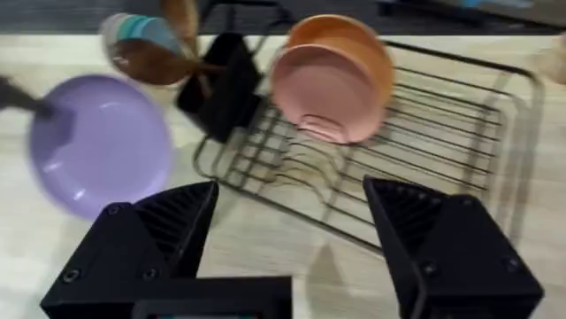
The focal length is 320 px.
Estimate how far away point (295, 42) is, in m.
0.488
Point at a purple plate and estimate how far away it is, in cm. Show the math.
Position in the image: (101, 141)
Edges: (33, 169), (160, 115)
Span in pixels = sqrt((160 - 33)^2 + (169 - 115)^2) = 138 px
True span: about 16.6 cm
Distance = focal length * true span / span in pixels = 320 * 16.6 / 138 = 38.5 cm
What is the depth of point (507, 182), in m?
0.464
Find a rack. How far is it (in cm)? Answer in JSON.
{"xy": [424, 168], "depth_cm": 49.3}
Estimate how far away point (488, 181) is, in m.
0.469
